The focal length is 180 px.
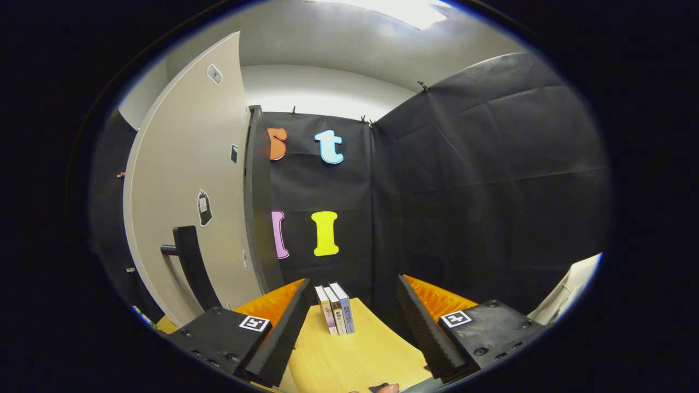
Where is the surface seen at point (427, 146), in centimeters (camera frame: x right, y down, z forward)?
(34.7, -27.6, 69.7)

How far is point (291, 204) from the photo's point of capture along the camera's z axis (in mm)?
910

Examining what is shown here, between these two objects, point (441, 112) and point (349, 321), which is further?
point (441, 112)

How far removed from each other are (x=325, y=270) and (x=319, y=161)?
2.410ft

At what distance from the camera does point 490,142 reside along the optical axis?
421 millimetres

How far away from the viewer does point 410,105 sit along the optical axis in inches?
30.12

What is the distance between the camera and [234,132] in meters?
0.274

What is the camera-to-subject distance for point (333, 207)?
1.013 meters

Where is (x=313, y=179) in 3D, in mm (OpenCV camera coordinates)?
(-211, -139, 975)

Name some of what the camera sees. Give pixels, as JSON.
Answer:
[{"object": "table", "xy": [349, 360]}, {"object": "door", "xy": [180, 191]}]

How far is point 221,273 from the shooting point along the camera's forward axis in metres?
0.188

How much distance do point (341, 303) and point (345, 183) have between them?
0.764 metres

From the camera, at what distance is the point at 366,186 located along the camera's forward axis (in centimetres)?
111.3

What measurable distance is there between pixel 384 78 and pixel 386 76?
2.9 centimetres

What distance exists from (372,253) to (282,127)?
1060 millimetres

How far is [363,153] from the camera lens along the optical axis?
1134mm

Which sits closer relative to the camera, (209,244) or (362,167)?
(209,244)

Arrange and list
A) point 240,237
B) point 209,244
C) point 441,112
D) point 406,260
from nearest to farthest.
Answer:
point 209,244 → point 240,237 → point 441,112 → point 406,260
